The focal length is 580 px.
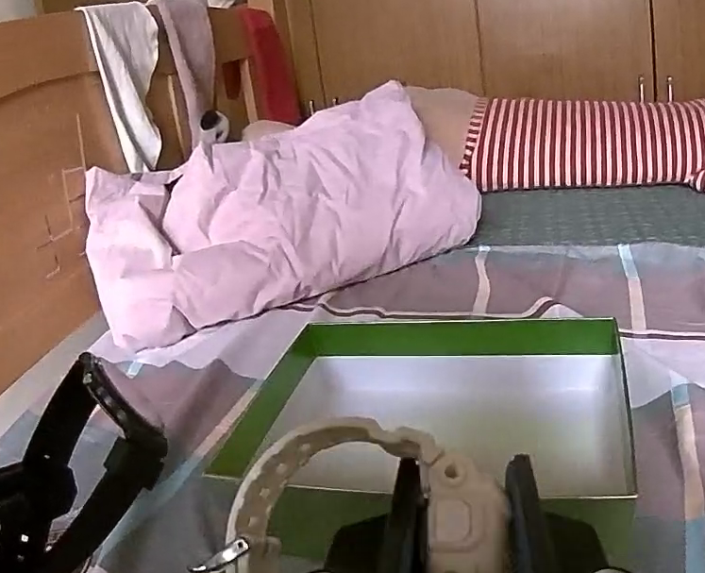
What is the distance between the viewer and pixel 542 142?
3.333ft

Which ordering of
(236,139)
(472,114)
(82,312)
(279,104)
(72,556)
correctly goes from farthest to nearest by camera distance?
(279,104)
(236,139)
(472,114)
(82,312)
(72,556)

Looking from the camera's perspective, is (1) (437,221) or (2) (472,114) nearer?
(1) (437,221)

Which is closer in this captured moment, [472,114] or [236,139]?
[472,114]

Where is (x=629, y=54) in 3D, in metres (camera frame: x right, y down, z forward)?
(0.579, -0.523, 1.094)

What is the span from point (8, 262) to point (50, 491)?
0.631 meters

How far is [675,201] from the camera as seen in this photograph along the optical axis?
0.880 m

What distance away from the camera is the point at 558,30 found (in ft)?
3.708

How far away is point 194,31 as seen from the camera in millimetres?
970

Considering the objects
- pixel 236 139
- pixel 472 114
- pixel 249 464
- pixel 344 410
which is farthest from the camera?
pixel 236 139

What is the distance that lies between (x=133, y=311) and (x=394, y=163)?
0.404m

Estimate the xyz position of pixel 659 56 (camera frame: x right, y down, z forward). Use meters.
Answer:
(0.641, -0.521, 1.071)

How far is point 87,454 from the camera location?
0.534 m

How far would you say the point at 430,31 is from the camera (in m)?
1.225

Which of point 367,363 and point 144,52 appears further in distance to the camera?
point 144,52

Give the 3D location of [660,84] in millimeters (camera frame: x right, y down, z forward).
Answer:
(652, -461, 1095)

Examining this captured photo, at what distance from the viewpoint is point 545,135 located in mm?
1017

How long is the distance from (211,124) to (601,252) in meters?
0.703

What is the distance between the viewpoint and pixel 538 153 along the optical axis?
3.334ft

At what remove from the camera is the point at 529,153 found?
102.1 centimetres

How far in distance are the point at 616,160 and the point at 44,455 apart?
103.4 centimetres

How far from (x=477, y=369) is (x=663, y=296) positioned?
27.3 cm

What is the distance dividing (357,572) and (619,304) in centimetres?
60.0
